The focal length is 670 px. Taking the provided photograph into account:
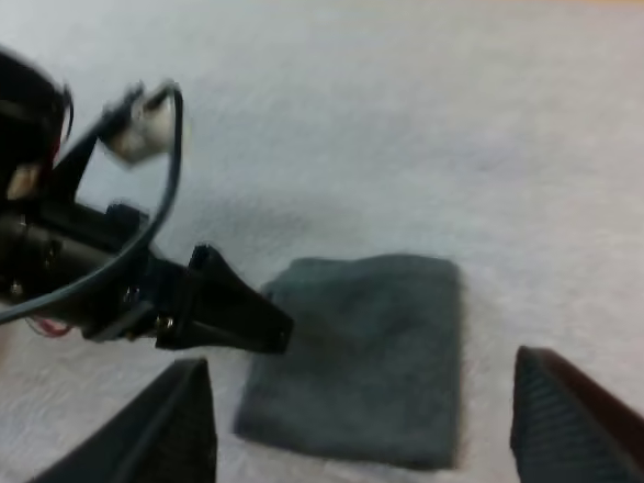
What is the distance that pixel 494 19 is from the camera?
614 mm

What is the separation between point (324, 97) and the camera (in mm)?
607

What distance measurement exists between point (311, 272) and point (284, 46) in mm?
253

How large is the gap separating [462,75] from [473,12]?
0.252 ft

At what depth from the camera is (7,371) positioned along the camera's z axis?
521 millimetres

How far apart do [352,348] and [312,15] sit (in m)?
0.355

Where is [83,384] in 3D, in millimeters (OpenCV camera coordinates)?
(-178, 107, 503)

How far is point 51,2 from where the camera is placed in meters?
0.754

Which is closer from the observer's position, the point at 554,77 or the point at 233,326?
the point at 233,326

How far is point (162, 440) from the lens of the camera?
0.289ft

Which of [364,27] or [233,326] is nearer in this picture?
[233,326]

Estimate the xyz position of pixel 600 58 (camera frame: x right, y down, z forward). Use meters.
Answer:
(0.234, -0.154, 0.569)

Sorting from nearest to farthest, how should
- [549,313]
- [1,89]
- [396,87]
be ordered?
1. [1,89]
2. [549,313]
3. [396,87]

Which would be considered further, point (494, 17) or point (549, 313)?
point (494, 17)

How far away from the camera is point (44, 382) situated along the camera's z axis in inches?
20.06

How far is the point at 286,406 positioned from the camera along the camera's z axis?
0.462m

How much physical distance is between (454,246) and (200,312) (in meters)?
0.229

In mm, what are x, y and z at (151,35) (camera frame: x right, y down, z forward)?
(-175, -212, 695)

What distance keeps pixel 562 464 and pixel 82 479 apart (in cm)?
6.9

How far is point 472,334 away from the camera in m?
0.467

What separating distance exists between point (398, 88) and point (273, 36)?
147 millimetres

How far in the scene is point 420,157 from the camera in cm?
55.2

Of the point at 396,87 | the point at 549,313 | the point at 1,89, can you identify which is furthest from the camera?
the point at 396,87
